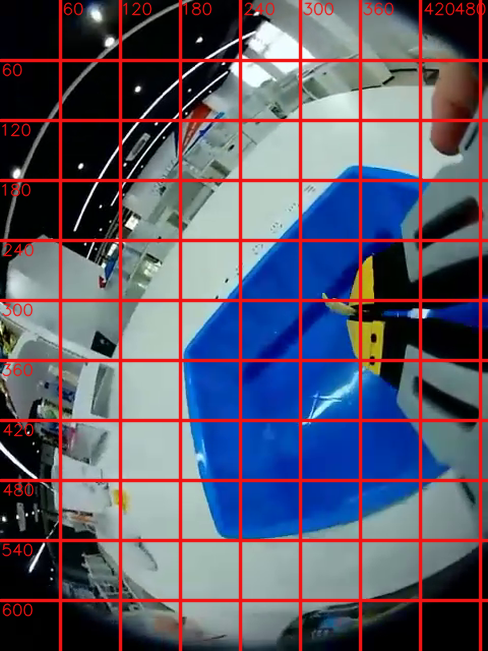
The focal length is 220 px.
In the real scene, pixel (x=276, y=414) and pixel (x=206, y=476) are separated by 9 cm, point to point.
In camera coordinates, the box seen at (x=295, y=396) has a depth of 17 cm.
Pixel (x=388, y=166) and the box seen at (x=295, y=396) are 29 cm apart.
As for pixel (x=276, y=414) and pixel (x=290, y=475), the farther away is pixel (x=276, y=414).
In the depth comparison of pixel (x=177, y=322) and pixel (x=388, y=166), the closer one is pixel (x=388, y=166).
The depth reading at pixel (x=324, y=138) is 31 cm.
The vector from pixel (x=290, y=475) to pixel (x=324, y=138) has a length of 54 cm.
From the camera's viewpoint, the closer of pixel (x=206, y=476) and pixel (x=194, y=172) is pixel (x=206, y=476).
